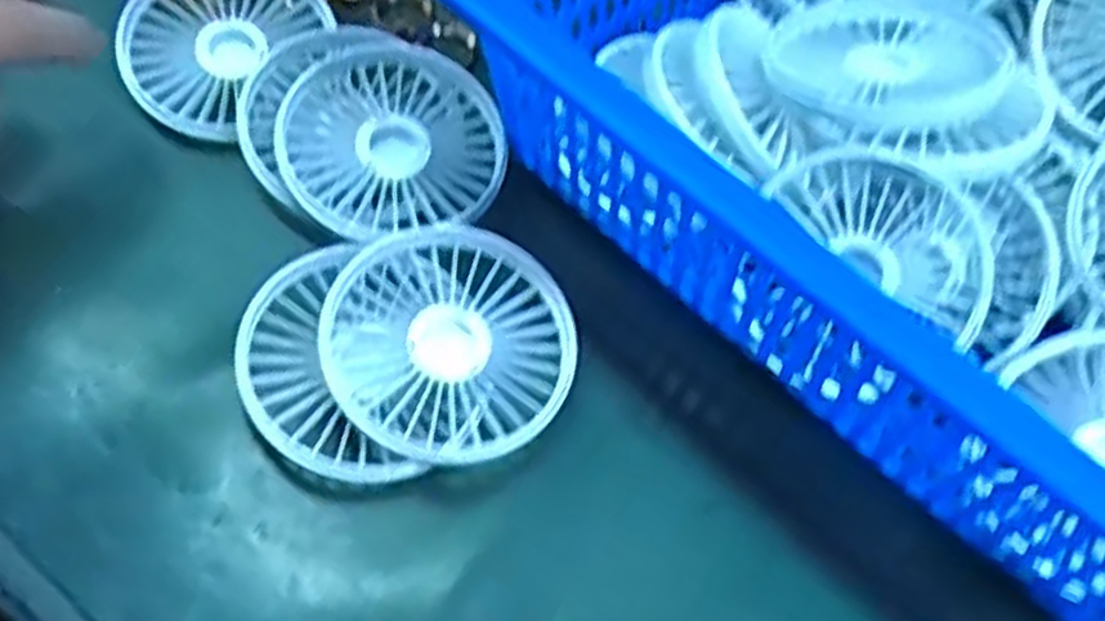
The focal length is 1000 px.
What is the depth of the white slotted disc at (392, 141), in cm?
39.6
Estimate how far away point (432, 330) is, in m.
0.35
